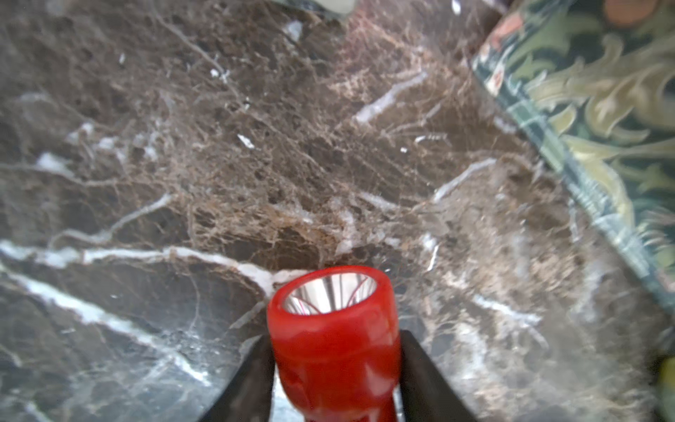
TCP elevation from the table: 1.6 centimetres
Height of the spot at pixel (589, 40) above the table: 3.0 centimetres
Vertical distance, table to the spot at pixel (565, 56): 2.0 centimetres
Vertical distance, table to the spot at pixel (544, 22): 2.0 centimetres
